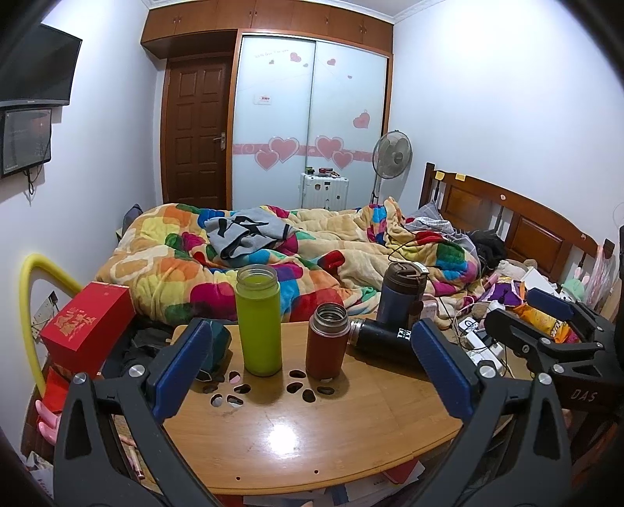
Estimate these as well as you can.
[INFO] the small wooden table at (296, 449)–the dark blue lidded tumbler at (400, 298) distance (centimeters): 29.8
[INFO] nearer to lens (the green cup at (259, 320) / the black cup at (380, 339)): green cup
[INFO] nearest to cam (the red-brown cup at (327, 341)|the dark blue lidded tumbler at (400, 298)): red-brown cup
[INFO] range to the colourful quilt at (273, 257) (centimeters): 81.6
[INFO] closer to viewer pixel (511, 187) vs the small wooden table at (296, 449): small wooden table at (296, 449)
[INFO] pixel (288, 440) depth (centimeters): 25.1
